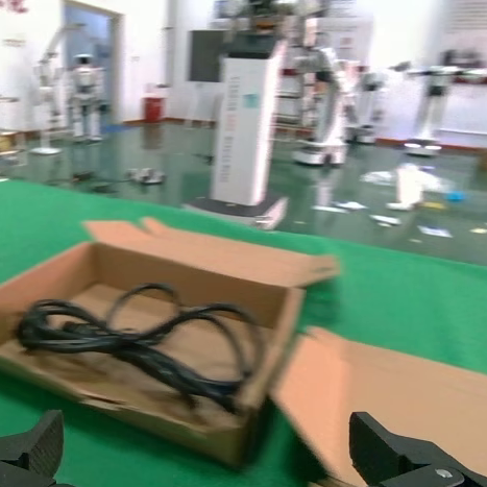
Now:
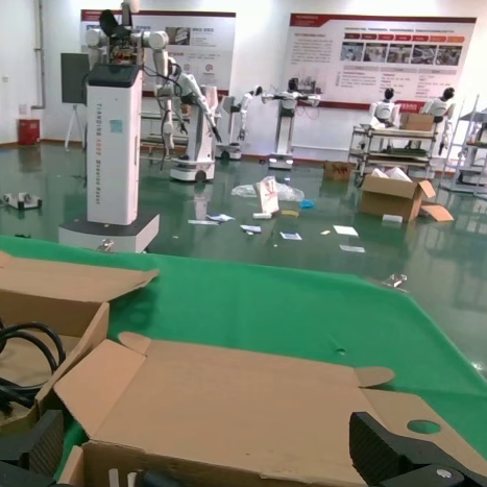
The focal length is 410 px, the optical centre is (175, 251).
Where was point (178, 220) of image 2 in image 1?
[299, 205]
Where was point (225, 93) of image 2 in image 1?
[363, 69]
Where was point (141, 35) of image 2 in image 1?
[283, 2]
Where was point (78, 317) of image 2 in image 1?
[257, 302]
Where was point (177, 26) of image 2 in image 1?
out of view
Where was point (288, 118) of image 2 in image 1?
[436, 97]
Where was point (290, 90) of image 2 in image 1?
[445, 64]
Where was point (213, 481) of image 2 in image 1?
out of view
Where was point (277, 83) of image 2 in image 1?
[427, 57]
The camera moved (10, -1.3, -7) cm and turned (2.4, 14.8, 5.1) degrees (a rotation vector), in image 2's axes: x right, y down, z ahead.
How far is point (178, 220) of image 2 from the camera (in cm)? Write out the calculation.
Match in image 1: (299, 205)
Lens distortion: small
Corrected for the turn = (299, 205) rotated by (-2.4, -14.8, -5.1) degrees = (186, 218)
Disparity in x = 186 − 178 = 8 px, too small to triangulate
Depth ≈ 409.0 cm
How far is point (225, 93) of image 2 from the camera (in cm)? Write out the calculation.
Match in image 1: (363, 69)
Lens distortion: small
Corrected for the turn = (363, 69) rotated by (-2.4, -14.8, -5.1) degrees = (230, 91)
Disparity in x = 230 − 225 = 5 px, too small to triangulate
Depth ≈ 686.6 cm
